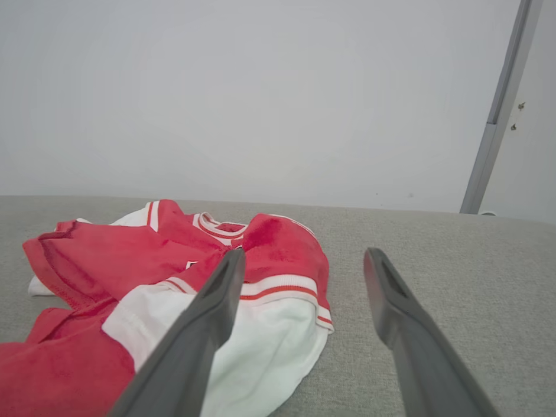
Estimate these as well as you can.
What is the true 3D distance from pixel column 239, row 73 to pixel column 119, row 249? Answer: ~35 centimetres
Which of the grey post at column 502, row 101 and pixel column 486, row 291 is the camera farther from? (Use "absent" if it's out of view.) Answer: the grey post at column 502, row 101
At what distance from the camera does the pale wall at column 215, row 83 appear? (Use "absent" if it's out of view.) Answer: ~50 centimetres
Now find how far pixel column 309, row 13 is from pixel column 27, row 131. Answer: ~58 centimetres
